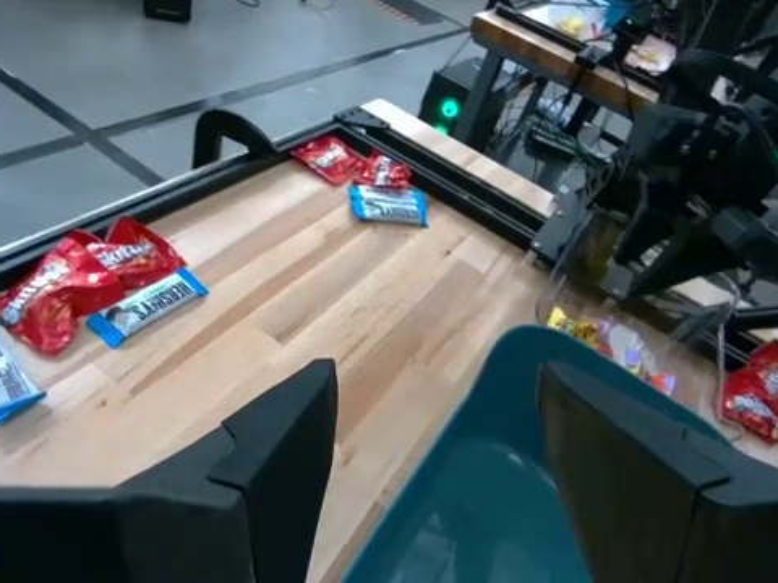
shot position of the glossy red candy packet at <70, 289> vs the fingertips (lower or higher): Higher
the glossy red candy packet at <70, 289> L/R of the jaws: Left
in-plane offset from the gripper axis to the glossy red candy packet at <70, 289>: Left 0.255 m / down 0.073 m
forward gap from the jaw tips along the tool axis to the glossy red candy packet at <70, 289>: 0.273 m
